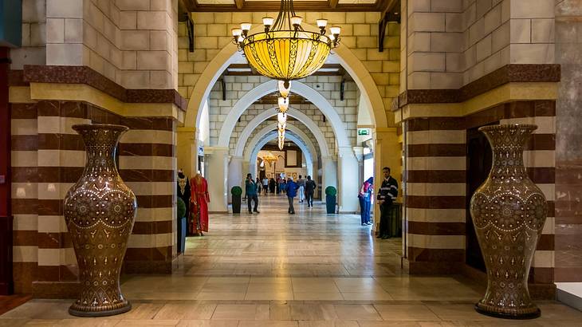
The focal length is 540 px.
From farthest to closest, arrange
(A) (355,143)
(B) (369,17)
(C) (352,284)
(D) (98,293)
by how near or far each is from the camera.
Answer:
(A) (355,143), (B) (369,17), (C) (352,284), (D) (98,293)

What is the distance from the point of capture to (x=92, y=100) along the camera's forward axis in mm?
5555

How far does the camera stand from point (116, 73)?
6527 millimetres

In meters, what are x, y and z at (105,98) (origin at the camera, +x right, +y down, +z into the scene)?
(-2.07, -0.73, 6.00)

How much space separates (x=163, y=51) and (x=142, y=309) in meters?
3.28

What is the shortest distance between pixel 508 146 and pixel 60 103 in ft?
14.1

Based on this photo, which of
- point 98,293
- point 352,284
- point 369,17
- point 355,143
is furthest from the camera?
point 355,143

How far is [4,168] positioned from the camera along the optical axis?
560 centimetres

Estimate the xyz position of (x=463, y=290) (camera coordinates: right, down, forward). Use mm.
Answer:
(1876, 1382, 5840)

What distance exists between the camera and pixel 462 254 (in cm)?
669

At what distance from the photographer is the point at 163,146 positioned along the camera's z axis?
6.80 m

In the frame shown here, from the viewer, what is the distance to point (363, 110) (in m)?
16.5

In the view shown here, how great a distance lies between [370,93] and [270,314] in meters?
6.67

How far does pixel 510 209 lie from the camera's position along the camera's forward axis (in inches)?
183

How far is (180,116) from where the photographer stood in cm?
739

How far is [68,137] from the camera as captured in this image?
5375mm

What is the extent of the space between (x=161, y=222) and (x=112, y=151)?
207 centimetres

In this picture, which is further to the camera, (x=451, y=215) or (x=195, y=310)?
(x=451, y=215)

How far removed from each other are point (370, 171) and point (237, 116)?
181 inches

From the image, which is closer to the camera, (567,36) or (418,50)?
(567,36)

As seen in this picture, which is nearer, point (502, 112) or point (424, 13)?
point (502, 112)

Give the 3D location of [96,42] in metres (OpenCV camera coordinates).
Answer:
(-2.11, -1.31, 5.84)

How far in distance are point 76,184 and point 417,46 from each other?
4.31 meters
